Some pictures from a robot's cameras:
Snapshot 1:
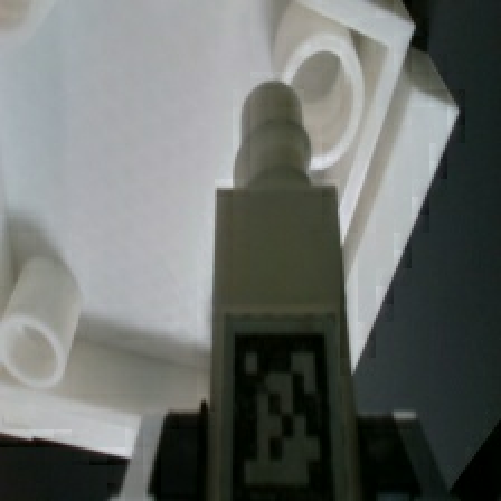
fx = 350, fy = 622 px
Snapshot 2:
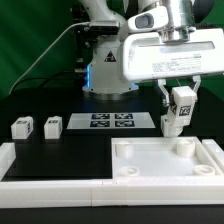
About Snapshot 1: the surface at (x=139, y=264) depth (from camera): 0.19 m
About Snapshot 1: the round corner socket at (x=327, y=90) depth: 0.15 m
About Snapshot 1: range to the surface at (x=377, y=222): 0.15 m
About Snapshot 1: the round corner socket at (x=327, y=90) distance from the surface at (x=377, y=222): 0.04 m
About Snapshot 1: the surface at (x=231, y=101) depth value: 0.16 m
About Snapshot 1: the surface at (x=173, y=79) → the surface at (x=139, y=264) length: 0.07 m
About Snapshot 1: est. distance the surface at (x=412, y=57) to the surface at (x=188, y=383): 0.15 m
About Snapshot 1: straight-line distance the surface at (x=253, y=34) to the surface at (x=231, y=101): 0.02 m
